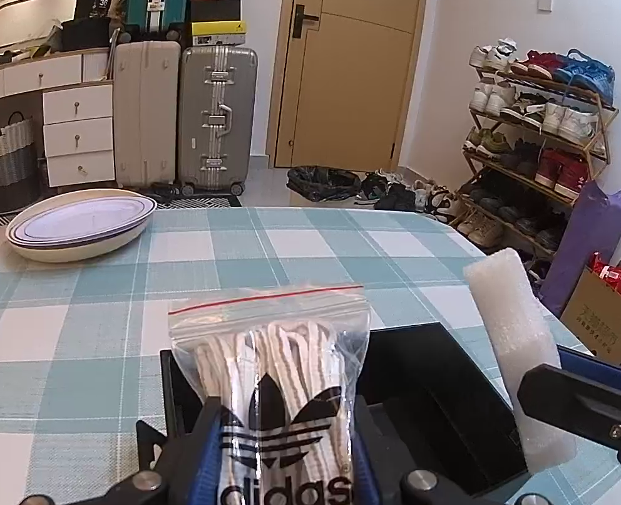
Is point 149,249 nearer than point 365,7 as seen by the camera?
Yes

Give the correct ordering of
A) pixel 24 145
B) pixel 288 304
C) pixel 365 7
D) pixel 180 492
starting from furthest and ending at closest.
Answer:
pixel 365 7, pixel 24 145, pixel 288 304, pixel 180 492

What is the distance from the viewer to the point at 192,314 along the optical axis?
14.4 centimetres

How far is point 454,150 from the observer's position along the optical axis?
215.3 cm

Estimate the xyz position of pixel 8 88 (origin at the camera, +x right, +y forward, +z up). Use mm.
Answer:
(-1349, 1245, 829)

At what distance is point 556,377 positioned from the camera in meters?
0.106

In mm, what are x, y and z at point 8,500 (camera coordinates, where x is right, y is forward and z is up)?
(-179, 137, -139)

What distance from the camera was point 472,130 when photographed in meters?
1.654

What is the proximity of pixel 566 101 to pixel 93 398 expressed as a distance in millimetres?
1697

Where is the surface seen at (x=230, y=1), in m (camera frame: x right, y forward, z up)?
(-0.358, 1.565, 1.246)

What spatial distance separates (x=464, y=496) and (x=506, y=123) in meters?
1.732

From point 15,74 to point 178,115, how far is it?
33.46 inches

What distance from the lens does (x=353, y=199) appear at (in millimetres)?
1301

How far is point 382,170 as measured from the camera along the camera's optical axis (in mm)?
2438

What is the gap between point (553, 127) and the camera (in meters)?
1.202

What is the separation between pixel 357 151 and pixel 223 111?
1.156m

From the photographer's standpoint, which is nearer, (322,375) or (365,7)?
(322,375)

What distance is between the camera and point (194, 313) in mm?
144

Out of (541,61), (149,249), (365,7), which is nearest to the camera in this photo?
(149,249)

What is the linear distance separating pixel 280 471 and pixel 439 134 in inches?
97.29

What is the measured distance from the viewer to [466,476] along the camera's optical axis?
0.197m

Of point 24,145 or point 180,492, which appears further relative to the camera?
point 24,145

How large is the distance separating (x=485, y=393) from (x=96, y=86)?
72.48 inches
